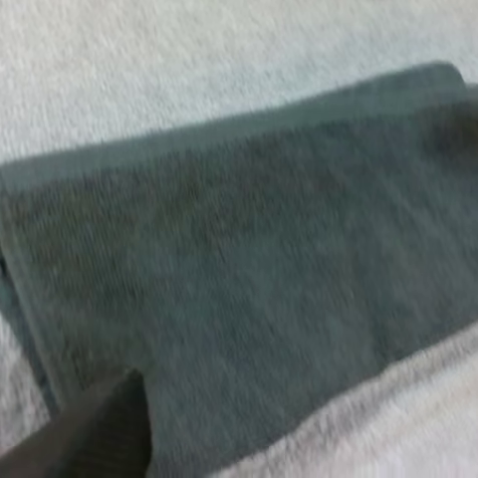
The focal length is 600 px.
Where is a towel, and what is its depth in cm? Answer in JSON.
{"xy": [257, 259], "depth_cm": 27.5}
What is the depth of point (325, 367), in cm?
28.0
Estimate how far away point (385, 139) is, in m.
0.33
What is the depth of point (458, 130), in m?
0.35
